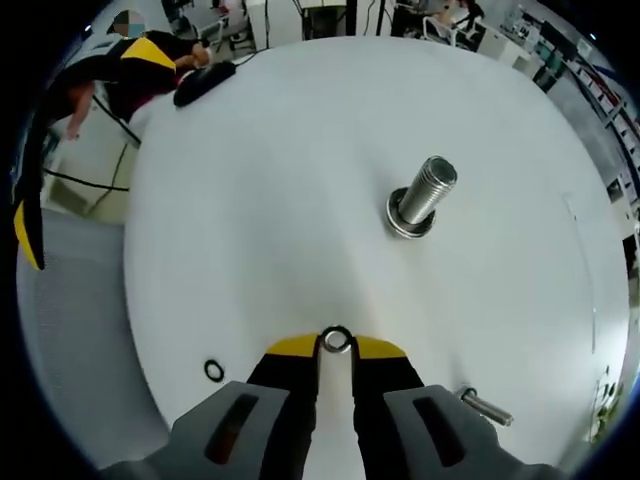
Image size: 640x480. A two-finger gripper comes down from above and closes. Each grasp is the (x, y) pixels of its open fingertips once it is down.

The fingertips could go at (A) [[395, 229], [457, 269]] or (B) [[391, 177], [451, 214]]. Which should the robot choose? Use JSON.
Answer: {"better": "B", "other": "misses"}

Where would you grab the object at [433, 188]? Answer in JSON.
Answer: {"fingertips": [[393, 178], [446, 221]]}

